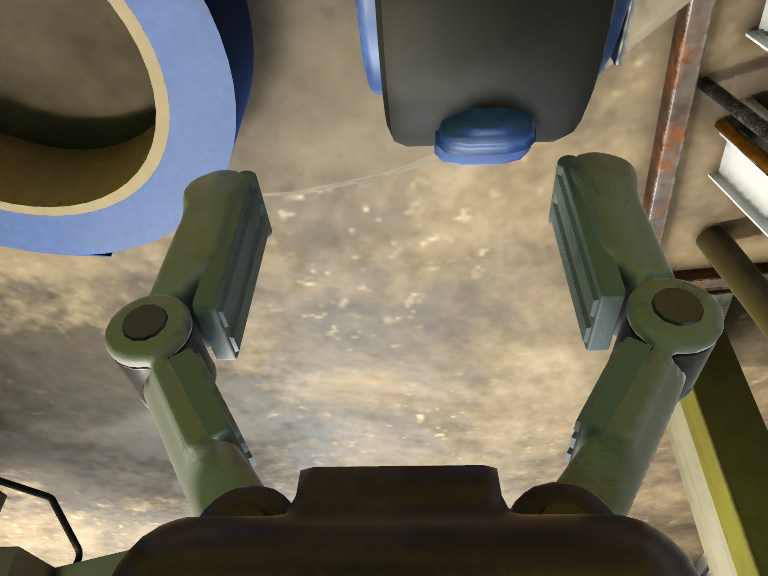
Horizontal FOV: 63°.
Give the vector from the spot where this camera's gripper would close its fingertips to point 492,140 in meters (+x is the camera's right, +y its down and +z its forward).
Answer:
(0.012, -0.008, -0.023)

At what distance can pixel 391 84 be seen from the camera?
92 millimetres

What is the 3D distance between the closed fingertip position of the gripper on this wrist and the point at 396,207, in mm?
913

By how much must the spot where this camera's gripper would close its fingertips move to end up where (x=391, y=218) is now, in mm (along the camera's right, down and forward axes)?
(8, -101, 924)

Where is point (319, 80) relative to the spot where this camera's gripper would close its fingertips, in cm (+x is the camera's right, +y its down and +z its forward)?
(-2.1, -3.9, 4.5)

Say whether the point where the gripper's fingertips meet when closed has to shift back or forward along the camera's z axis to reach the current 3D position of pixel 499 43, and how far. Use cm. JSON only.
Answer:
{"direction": "back", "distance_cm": 3.4}

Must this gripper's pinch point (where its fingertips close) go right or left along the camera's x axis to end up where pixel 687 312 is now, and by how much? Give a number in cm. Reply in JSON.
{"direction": "right", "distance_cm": 3.8}

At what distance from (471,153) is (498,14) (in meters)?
0.023

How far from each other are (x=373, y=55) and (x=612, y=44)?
0.035 meters

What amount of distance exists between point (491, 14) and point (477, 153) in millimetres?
23

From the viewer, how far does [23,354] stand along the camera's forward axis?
1364mm

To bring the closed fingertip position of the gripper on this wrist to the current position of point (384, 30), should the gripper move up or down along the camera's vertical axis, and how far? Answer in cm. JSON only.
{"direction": "up", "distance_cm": 2.0}

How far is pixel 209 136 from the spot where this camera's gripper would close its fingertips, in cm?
5.7

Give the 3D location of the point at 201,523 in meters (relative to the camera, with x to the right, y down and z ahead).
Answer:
(-0.018, 0.023, 0.063)

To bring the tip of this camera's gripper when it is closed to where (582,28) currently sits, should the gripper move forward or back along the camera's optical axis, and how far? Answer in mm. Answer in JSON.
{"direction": "back", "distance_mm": 36}

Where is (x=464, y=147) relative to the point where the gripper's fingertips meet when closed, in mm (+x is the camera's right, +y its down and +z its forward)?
(8, -7, -21)

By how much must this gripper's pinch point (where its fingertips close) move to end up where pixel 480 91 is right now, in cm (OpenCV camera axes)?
(1.0, -1.4, -2.8)

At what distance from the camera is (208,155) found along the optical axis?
152 millimetres

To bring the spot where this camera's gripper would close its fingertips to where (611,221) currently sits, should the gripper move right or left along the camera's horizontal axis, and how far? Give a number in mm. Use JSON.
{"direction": "right", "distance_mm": 32}

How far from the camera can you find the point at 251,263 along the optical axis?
0.115 meters
